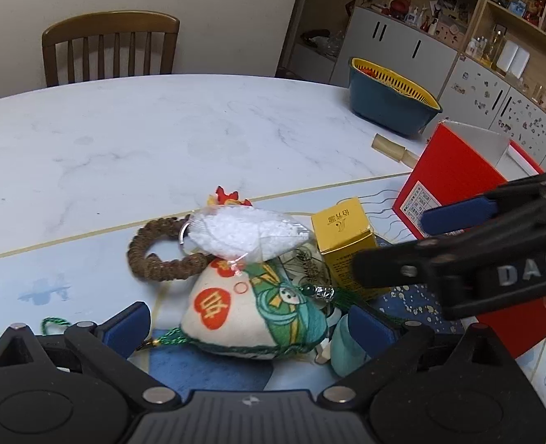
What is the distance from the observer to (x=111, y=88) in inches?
14.21

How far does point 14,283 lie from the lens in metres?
0.15

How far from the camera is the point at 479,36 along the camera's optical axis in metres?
1.44

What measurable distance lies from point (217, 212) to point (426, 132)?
2233mm

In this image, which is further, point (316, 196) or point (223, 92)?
point (223, 92)

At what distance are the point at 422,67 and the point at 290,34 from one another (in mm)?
1513

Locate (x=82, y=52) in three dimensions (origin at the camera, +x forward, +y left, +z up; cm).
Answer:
(74.9, 60.6, 56.2)

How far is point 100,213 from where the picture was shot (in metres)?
0.21

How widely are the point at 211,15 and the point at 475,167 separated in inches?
43.86

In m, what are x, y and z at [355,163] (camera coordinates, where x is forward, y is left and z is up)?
(0.366, -0.103, 0.072)

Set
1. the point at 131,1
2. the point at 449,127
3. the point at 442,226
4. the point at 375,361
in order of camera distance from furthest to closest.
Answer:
the point at 131,1
the point at 449,127
the point at 442,226
the point at 375,361

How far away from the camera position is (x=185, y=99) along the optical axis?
375 mm

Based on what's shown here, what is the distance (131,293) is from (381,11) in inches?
109.09

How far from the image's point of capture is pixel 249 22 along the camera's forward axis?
1.06m

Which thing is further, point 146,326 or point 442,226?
point 442,226

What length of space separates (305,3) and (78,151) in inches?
123.39

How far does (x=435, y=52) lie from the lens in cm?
169.1

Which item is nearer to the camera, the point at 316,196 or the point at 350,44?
the point at 316,196

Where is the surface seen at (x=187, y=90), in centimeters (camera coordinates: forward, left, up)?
(39.9, 11.8, 18.8)

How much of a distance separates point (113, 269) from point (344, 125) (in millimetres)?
383

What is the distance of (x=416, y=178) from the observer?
281 mm

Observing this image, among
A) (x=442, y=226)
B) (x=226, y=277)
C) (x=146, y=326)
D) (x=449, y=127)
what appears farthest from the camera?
(x=449, y=127)

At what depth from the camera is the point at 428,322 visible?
0.22 m
